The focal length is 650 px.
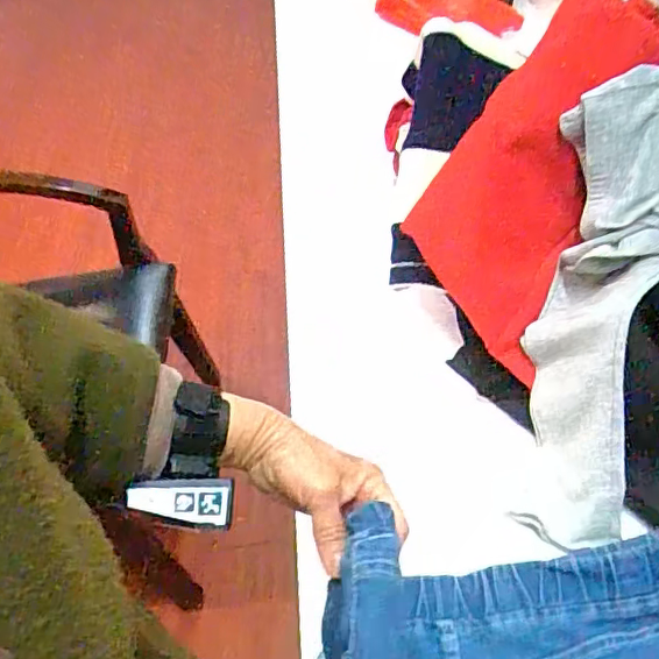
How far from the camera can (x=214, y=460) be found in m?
0.44

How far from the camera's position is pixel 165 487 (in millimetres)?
428

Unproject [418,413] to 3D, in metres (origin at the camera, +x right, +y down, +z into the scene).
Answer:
(0.095, 0.090, 0.697)

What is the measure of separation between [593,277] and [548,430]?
0.14 meters

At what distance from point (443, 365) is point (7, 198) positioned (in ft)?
2.86

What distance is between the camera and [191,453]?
0.44 m

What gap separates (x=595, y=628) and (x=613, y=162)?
35.4cm

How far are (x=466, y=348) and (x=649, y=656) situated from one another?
0.29 meters

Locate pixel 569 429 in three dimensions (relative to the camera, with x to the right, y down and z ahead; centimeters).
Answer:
(19.6, 8.1, 52.7)

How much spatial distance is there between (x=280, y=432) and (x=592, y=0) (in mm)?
416

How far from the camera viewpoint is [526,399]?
57.8 cm

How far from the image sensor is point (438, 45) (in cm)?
68.4

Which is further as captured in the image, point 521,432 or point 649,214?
point 521,432

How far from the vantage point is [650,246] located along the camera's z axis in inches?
19.87

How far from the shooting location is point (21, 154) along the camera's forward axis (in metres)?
0.93

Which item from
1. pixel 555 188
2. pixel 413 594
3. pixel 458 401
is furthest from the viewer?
pixel 458 401

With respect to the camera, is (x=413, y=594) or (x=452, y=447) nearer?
(x=413, y=594)

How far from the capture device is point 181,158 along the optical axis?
2.752 feet

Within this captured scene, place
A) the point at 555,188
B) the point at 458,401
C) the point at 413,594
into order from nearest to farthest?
1. the point at 413,594
2. the point at 555,188
3. the point at 458,401

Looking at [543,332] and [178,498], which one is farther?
[543,332]

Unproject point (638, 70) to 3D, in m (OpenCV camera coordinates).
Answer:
(0.243, -0.204, 0.499)

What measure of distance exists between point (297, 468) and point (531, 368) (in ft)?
0.81

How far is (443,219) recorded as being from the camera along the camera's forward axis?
597mm
